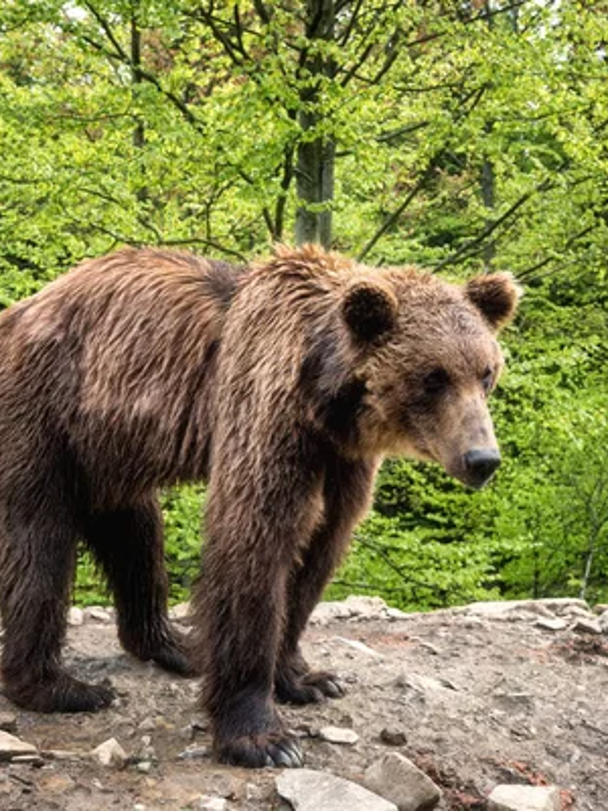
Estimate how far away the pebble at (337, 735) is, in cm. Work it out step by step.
Edge pixels: (315, 731), (359, 739)
Actual size ≈ 16.9 cm
Apparent size = sqrt((359 - 315)^2 + (739 - 731)^2) = 45 px
Focal length ≈ 860 px
Distance = focal length * actual size / apparent size = 860 * 16.9 / 45 = 323.0 cm
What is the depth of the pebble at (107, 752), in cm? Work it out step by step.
Edge pixels: (103, 741), (122, 765)
Actual size ≈ 10.4 cm
Apparent size = sqrt((122 - 103)^2 + (765 - 741)^2) = 31 px
Distance = focal length * actual size / apparent size = 860 * 10.4 / 31 = 288.5 cm
